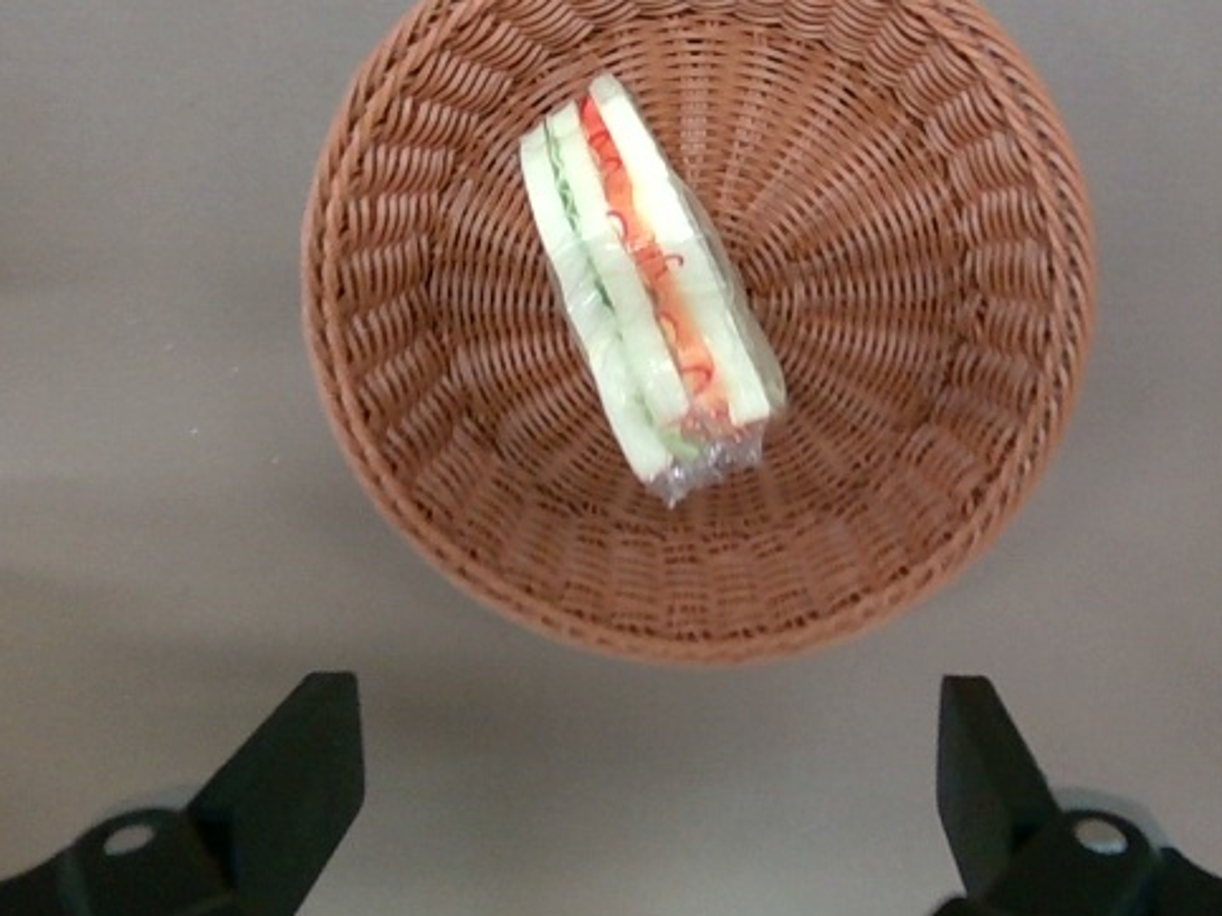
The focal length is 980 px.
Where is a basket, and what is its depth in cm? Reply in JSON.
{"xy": [871, 148], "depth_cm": 38.7}
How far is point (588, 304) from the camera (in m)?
0.325
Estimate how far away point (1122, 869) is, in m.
0.099
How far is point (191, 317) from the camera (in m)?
0.414
